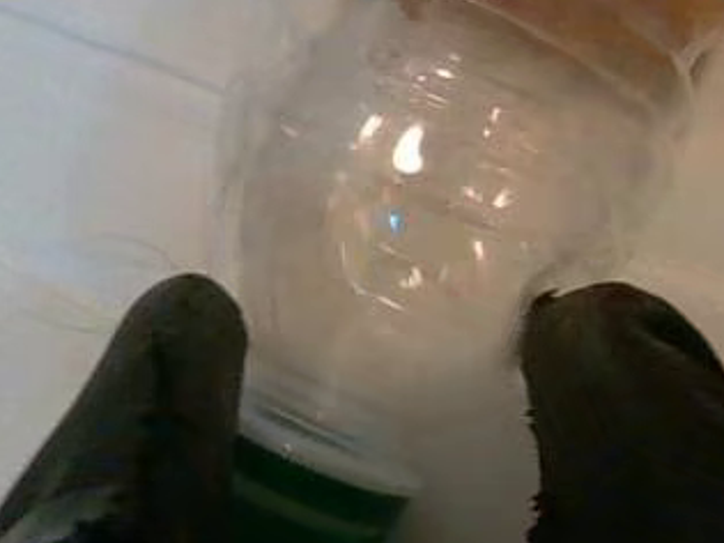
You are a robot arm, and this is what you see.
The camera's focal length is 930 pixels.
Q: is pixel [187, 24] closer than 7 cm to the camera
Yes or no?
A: No.
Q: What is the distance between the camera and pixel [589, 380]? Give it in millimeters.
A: 82 mm.
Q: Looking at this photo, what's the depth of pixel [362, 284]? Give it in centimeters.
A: 11.1 cm.
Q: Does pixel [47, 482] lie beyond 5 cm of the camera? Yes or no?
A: Yes.
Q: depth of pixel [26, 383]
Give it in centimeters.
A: 12.0 cm.
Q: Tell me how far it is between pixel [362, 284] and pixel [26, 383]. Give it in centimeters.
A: 4.7 cm.
